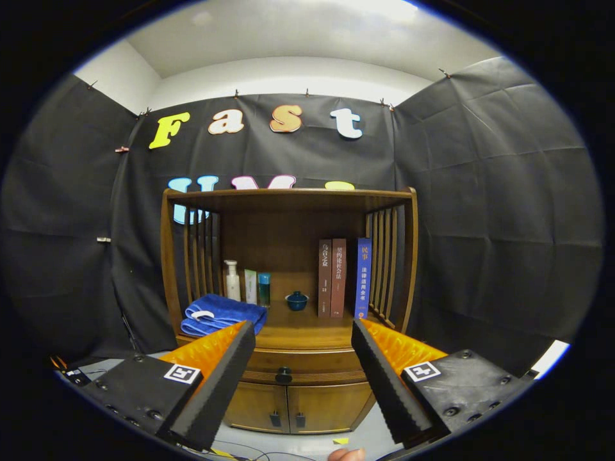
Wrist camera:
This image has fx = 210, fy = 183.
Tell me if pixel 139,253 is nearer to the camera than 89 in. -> Yes.
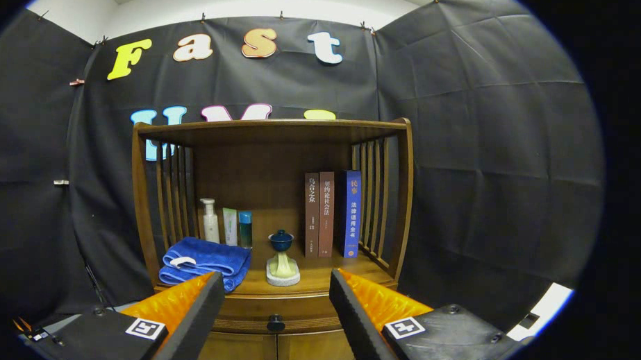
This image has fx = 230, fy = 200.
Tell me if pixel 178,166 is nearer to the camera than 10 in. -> No.
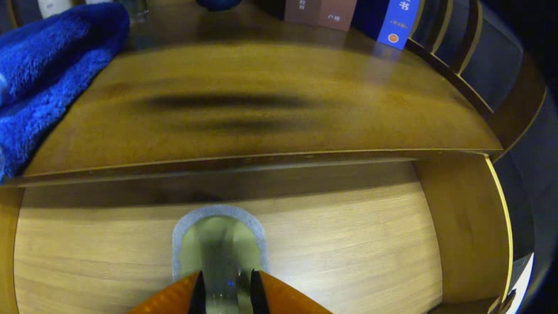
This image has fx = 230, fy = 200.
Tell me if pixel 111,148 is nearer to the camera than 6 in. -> Yes.
